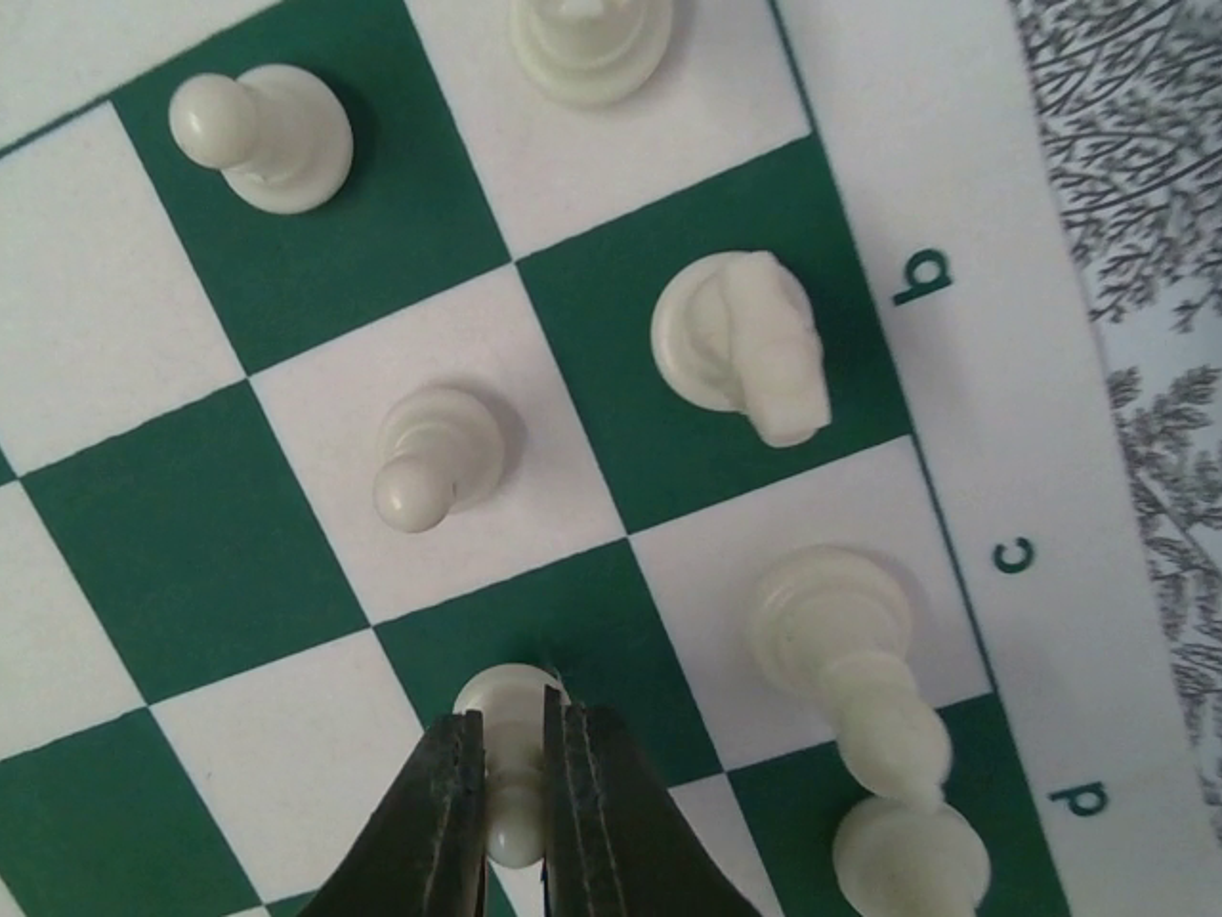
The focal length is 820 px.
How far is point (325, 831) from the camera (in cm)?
12.1
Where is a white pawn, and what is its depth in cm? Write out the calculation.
Pixel: (256, 125)
Opposite edges: (261, 67), (261, 209)
Size in pixels = 209 - 67 = 142 px
Physical size ≈ 1.5 cm
Depth = focal length · physical size / size in pixels = 820 · 1.5 / 142 = 8.7 cm
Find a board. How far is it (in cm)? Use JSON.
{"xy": [88, 654], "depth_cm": 11.7}
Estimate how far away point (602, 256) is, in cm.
9.6
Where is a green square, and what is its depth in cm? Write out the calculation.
Pixel: (684, 457)
Opposite edges: (572, 390), (864, 282)
Size in pixels = √((864 - 572)² + (390 - 282)²) = 311 px
Physical size ≈ 3.6 cm
Depth = focal length · physical size / size in pixels = 820 · 3.6 / 311 = 9.5 cm
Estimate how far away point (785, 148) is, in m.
0.09
